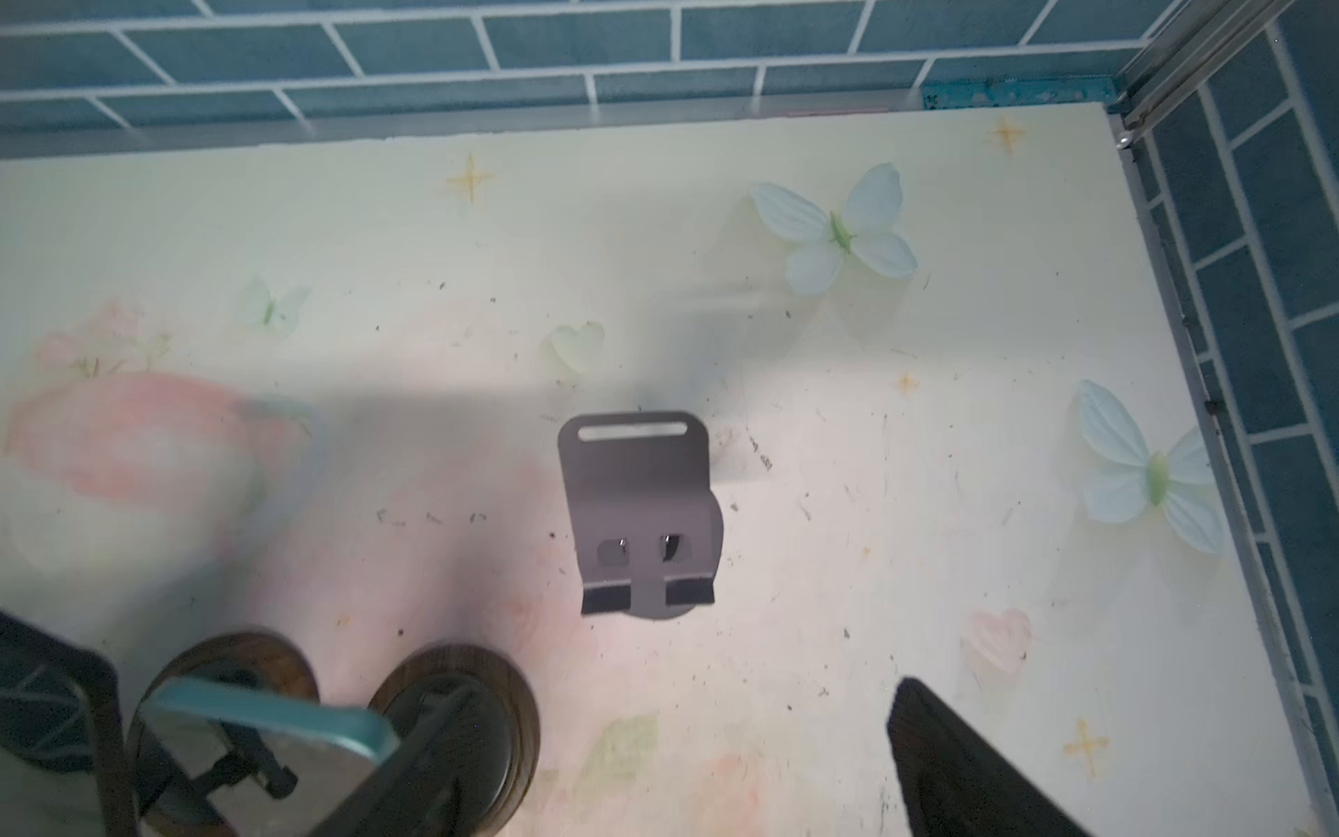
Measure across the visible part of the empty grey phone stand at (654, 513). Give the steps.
Real size ~ 6.3 cm
Endpoints: (571, 525), (718, 504)
Size in pixels = sqrt((718 - 571)**2 + (525 - 504)**2) = 148 px
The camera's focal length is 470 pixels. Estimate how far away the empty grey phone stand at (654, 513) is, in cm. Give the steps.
Depth = focal length * real size / size in pixels = 470 * 6.3 / 148 = 20.0 cm
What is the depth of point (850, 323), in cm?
30.9
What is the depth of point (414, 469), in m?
0.282
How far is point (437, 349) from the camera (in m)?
0.298
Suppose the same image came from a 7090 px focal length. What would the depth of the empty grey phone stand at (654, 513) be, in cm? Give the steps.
Depth = focal length * real size / size in pixels = 7090 * 6.3 / 148 = 301.8 cm
